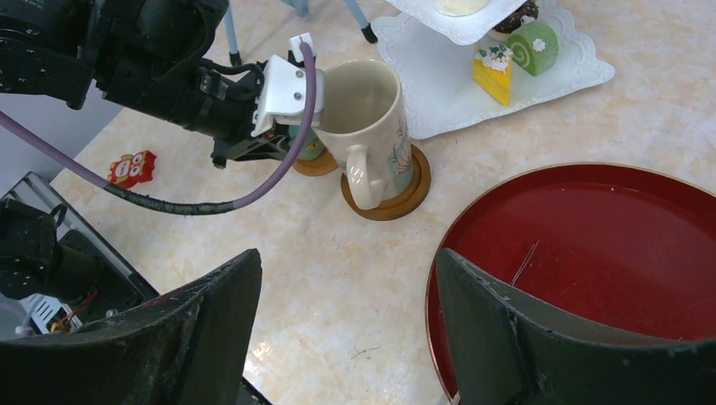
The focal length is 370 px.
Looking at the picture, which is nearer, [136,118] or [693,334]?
[693,334]

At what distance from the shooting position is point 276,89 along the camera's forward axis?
0.943 feet

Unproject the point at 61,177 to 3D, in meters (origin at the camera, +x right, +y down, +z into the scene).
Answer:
(-0.514, -0.048, 0.624)

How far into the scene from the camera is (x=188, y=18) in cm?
24.6

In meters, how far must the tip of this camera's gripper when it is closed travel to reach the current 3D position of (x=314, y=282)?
0.279

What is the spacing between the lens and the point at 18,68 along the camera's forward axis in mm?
217

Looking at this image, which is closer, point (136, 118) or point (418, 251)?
point (418, 251)

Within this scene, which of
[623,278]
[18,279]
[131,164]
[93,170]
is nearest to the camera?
[623,278]

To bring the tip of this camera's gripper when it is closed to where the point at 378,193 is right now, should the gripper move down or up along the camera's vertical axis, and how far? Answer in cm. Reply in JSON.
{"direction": "up", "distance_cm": 3.1}

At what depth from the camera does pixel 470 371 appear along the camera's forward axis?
106 millimetres

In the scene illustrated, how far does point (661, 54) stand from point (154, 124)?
0.740m

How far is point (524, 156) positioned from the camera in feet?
1.370

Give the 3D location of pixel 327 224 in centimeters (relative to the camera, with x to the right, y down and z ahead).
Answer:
(-3.8, 2.4, 44.5)

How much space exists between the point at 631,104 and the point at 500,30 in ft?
0.600

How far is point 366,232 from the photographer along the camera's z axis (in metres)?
0.426

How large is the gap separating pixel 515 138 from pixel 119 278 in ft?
1.757

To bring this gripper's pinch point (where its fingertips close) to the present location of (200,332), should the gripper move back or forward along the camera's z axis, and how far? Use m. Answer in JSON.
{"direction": "back", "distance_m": 0.060}

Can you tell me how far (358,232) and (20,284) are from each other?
381 mm

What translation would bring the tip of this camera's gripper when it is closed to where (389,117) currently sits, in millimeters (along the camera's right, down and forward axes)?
(31, -95, 163)

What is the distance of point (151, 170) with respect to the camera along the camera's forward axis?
567 mm

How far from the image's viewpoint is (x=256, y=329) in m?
0.408

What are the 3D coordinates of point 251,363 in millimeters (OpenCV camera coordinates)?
(-116, 171, 392)

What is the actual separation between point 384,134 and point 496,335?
0.823 feet

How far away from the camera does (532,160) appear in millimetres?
413

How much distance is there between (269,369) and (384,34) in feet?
1.576

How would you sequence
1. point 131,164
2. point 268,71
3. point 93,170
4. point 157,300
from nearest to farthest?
1. point 157,300
2. point 268,71
3. point 131,164
4. point 93,170

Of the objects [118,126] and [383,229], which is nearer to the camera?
[383,229]
